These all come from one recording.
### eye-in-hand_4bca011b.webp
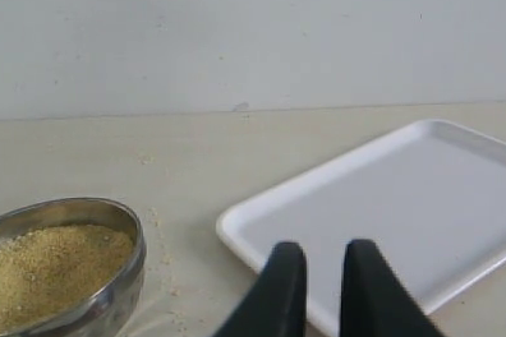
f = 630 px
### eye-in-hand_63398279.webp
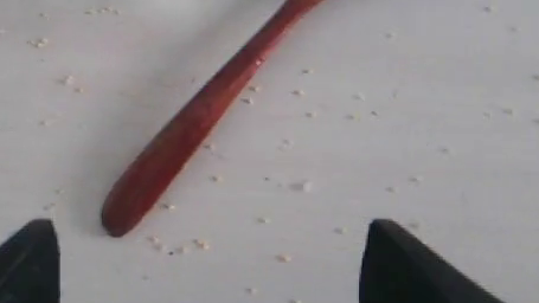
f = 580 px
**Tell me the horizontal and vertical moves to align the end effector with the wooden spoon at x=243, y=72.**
11 millimeters right, 11 millimeters up

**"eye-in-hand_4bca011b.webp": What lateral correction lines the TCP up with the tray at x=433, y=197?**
92 millimeters right

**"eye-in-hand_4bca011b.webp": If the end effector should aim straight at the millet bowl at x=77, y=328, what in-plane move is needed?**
137 millimeters left, 162 millimeters down

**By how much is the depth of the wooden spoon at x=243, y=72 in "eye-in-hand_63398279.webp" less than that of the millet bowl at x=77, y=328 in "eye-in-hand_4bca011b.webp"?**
149 millimeters

